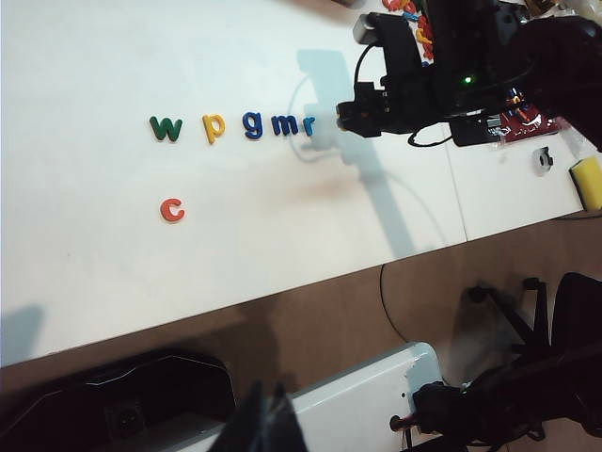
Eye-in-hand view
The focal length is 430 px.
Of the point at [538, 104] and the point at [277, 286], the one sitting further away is the point at [277, 286].
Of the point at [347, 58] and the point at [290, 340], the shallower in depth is the point at [347, 58].
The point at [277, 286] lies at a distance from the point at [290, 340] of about 0.92 metres.
